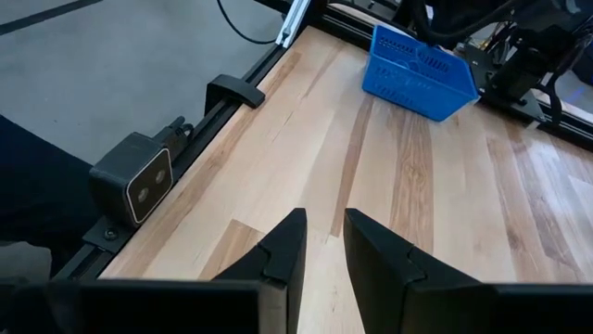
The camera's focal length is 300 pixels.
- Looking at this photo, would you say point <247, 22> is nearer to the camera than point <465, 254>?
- no
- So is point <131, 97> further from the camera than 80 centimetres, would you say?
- yes
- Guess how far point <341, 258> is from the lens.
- The estimated depth of point <341, 258> from the camera is 24.6 centimetres.
